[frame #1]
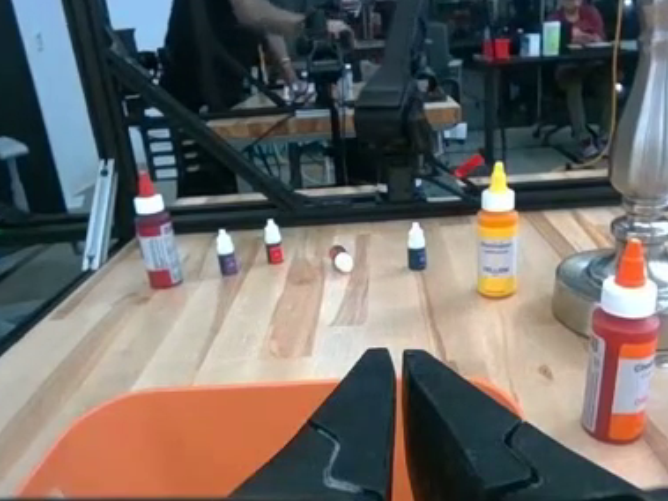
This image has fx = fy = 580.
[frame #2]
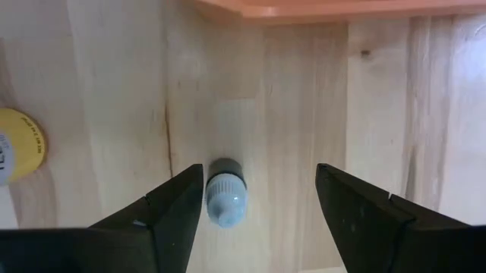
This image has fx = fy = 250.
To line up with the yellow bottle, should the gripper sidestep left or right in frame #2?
left
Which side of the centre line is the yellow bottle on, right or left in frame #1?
right
